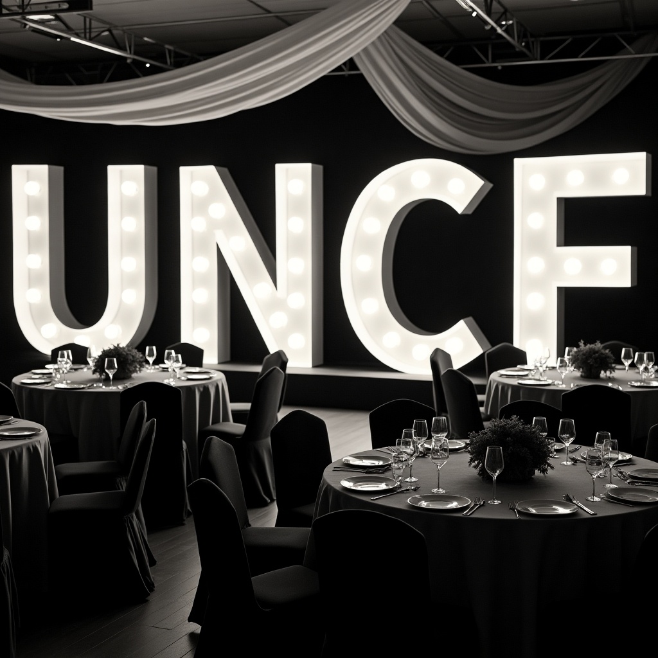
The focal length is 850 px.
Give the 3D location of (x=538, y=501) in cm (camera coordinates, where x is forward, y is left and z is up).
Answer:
(323, -80, -66)

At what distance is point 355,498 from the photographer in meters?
3.37

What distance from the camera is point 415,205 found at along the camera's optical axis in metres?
9.66

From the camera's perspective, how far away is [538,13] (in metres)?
8.44

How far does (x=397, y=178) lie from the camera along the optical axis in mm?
9406

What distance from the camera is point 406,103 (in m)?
7.75

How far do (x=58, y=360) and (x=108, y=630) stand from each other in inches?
123

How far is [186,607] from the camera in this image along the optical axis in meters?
4.25

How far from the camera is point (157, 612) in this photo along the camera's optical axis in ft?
13.7

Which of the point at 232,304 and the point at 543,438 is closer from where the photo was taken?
the point at 543,438

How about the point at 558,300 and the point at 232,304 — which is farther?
the point at 232,304

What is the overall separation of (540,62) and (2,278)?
7.44 meters

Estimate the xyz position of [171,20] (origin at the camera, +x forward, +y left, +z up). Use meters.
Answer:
(9.05, 1.67, 3.28)

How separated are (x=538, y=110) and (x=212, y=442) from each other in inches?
235

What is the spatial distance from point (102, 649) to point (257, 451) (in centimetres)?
251

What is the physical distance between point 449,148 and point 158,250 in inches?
165

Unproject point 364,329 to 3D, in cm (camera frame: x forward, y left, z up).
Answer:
(947, -40, -1)

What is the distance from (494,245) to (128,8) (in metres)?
4.63

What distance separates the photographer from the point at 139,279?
1056cm

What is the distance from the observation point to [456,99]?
808 cm

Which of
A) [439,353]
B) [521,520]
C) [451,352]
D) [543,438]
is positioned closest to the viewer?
[521,520]

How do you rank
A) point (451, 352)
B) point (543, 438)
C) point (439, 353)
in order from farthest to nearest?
1. point (451, 352)
2. point (439, 353)
3. point (543, 438)
